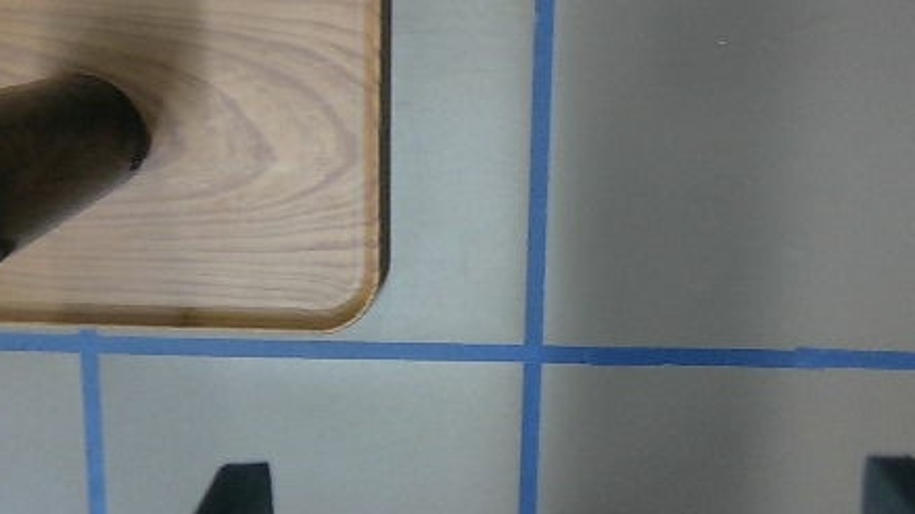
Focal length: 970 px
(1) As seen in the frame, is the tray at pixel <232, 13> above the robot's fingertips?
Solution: yes
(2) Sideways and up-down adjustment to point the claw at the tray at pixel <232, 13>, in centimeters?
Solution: left: 13.8 cm, then up: 8.4 cm
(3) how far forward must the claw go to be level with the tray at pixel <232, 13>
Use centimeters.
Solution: 33.0 cm
